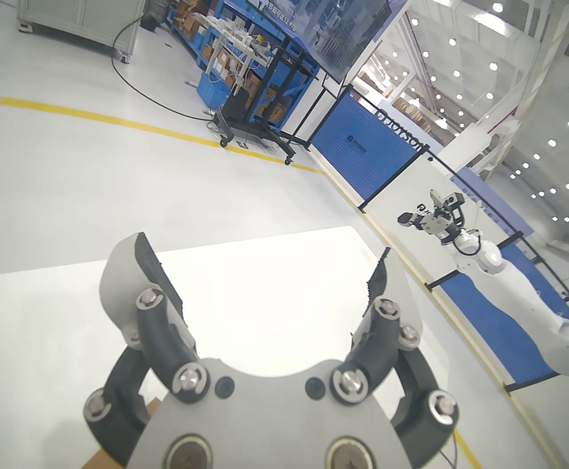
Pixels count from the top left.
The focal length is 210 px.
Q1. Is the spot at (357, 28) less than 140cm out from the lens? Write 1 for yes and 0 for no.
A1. 0

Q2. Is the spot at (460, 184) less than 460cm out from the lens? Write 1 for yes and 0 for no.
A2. 1

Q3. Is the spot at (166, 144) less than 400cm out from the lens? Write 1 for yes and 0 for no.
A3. 1

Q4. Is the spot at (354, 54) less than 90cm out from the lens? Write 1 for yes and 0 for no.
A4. 0

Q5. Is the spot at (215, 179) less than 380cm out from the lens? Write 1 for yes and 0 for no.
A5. 1

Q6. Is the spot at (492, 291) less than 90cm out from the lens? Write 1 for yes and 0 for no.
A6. 1

